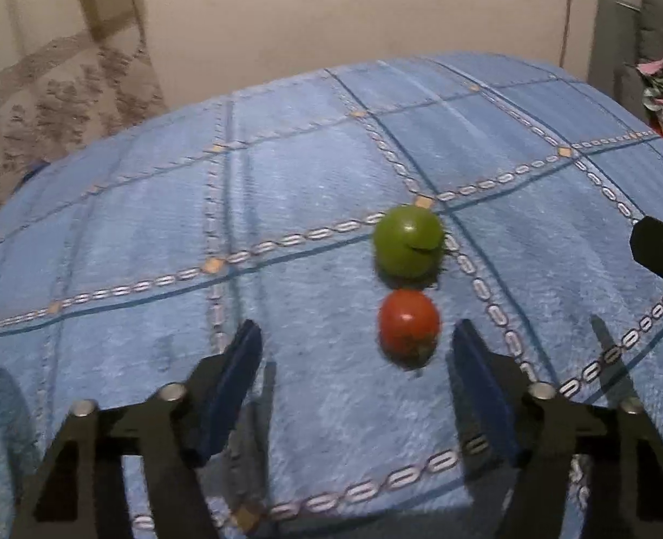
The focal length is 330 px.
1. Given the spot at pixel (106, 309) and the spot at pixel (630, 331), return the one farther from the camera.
spot at pixel (106, 309)
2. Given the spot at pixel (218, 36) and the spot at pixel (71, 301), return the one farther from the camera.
spot at pixel (218, 36)
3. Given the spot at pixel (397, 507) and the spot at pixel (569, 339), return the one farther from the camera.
spot at pixel (569, 339)
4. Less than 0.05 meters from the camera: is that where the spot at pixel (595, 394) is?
No.
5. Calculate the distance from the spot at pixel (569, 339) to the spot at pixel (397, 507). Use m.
0.103
